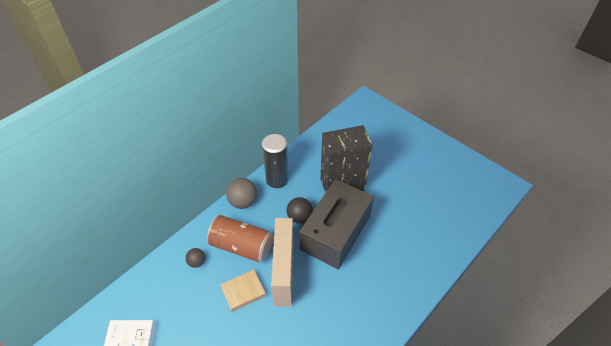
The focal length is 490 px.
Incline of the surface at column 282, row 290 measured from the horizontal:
90°
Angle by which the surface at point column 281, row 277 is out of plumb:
90°
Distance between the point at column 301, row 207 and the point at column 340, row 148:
15 centimetres
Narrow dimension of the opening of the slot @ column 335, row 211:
2 centimetres
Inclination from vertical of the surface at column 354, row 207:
90°
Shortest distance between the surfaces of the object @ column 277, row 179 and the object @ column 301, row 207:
6 centimetres
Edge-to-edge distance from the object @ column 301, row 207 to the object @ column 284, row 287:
3 centimetres
